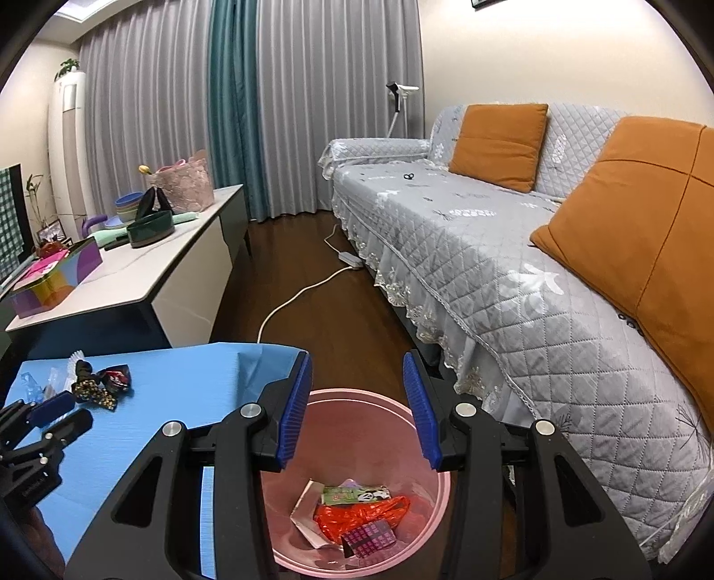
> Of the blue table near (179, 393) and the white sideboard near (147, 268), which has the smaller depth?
the blue table
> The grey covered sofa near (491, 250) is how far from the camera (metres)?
0.395 meters
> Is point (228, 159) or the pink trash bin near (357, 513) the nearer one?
the pink trash bin near (357, 513)
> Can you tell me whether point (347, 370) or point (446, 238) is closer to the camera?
point (446, 238)
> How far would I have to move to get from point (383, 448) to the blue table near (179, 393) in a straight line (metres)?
0.309 meters
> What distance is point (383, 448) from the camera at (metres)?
0.371 meters
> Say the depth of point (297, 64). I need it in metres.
1.510 meters
